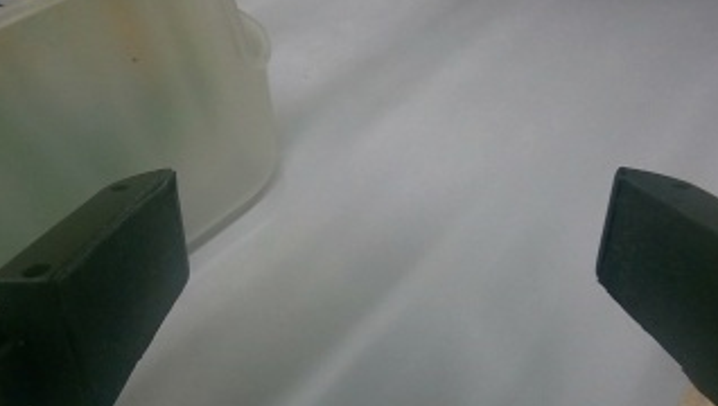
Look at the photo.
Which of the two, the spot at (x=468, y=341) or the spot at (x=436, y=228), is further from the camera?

spot at (x=436, y=228)

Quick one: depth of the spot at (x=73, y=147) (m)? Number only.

0.102

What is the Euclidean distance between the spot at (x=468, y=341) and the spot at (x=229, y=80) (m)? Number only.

0.095

